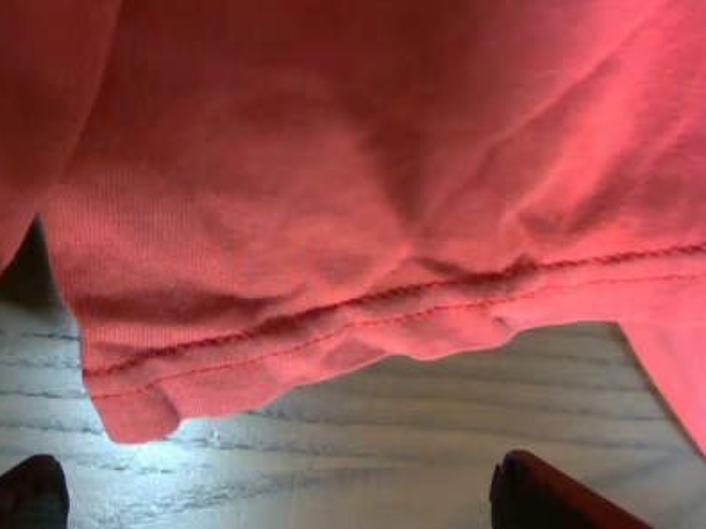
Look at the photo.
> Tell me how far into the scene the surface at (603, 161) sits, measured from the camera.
0.130 meters
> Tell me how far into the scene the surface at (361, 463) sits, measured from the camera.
0.155 meters
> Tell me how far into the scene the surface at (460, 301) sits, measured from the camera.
0.131 meters
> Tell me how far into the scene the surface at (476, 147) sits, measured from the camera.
0.121 meters
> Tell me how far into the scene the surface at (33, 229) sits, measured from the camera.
0.101 meters
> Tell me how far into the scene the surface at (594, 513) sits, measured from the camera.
0.073 meters
